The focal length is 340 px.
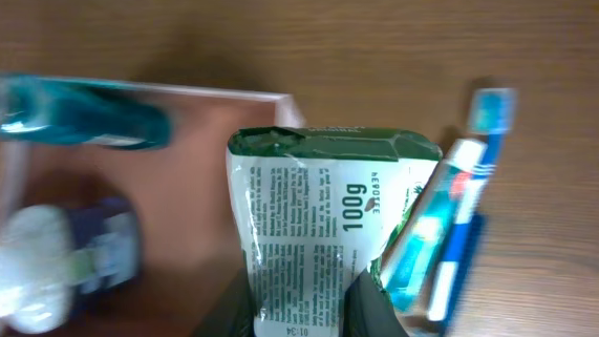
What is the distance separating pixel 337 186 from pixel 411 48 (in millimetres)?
256

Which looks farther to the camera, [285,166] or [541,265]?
[541,265]

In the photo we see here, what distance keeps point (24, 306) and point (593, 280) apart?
1.307 ft

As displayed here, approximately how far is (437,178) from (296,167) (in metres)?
0.225

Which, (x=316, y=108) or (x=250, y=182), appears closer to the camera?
(x=250, y=182)

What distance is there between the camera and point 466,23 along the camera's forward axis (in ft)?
0.949

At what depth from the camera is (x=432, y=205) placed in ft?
0.885

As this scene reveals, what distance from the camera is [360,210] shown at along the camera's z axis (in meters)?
0.078

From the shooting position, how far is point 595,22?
0.917 ft

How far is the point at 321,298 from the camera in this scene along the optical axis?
0.079 m

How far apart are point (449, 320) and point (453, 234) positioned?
0.069m

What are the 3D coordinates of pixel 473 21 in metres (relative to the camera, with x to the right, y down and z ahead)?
(0.146, -0.124, 0.289)

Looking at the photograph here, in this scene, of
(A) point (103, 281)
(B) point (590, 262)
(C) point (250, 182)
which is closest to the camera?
(C) point (250, 182)

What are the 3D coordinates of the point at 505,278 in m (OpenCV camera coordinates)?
(0.165, 0.088, 0.280)

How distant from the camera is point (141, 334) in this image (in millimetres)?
279

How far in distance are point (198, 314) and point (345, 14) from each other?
29.7cm

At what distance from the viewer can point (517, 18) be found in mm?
285

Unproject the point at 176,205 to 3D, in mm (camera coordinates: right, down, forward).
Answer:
(-113, 34, 307)

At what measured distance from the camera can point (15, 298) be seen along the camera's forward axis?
18.4cm

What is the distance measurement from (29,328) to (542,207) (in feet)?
1.252

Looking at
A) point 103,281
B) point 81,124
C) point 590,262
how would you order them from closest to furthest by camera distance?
1. point 81,124
2. point 103,281
3. point 590,262

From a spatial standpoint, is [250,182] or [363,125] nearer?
[250,182]

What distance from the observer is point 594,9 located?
0.918 feet
